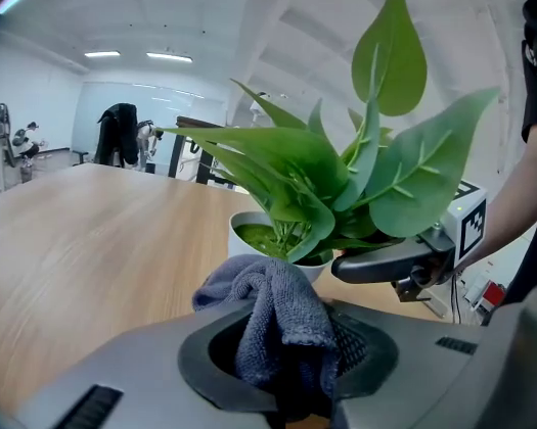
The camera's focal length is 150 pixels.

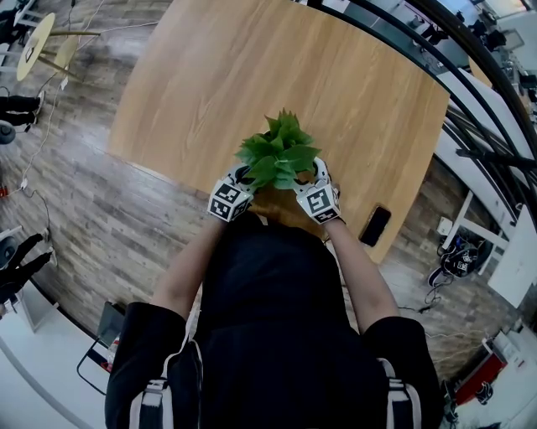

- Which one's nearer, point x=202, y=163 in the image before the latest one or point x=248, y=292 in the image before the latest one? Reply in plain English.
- Should be point x=248, y=292 in the image before the latest one.
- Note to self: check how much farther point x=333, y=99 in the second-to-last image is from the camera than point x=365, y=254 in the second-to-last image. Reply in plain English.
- I'd say 351.0cm.
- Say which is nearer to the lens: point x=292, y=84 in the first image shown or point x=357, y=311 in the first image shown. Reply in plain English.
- It looks like point x=357, y=311 in the first image shown is nearer.
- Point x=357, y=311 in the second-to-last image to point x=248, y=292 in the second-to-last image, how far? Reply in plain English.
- My estimate is 5.8cm.
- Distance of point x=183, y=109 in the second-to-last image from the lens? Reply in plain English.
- The depth is 386.6cm.
